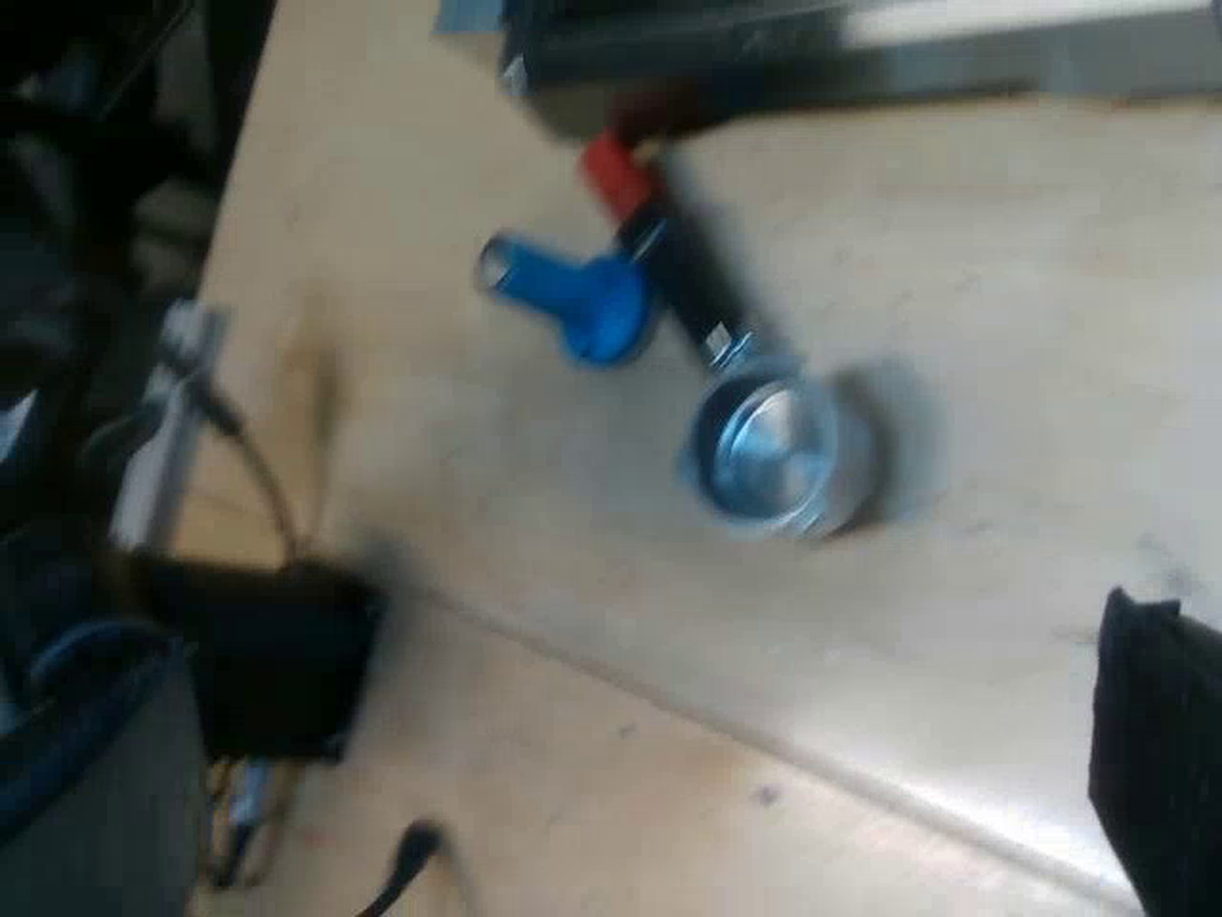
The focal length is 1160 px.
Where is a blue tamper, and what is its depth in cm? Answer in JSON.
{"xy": [573, 297], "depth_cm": 46.8}
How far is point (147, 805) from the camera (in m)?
0.093
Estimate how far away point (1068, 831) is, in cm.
33.1
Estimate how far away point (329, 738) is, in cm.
56.8
